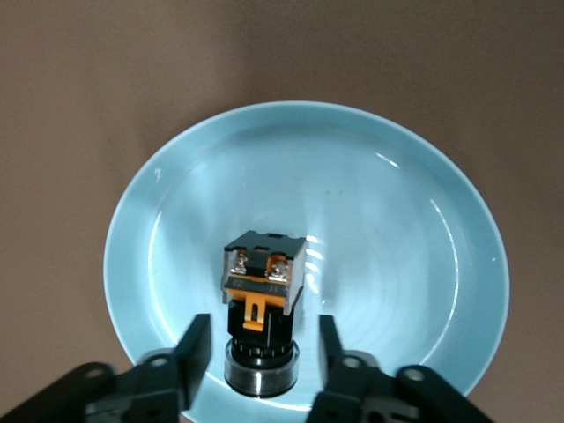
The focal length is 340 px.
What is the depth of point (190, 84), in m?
0.150
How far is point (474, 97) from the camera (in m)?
0.139
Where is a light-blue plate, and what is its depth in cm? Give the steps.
Pixel: (408, 272)
Edges: (105, 292), (495, 226)
Apparent size = sqrt((495 - 105)^2 + (292 - 226)^2) = 396 px
True size: about 17.7 cm
Distance = focal length * true size / apparent size = 340 * 17.7 / 396 = 15.2 cm
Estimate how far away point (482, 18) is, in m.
0.131
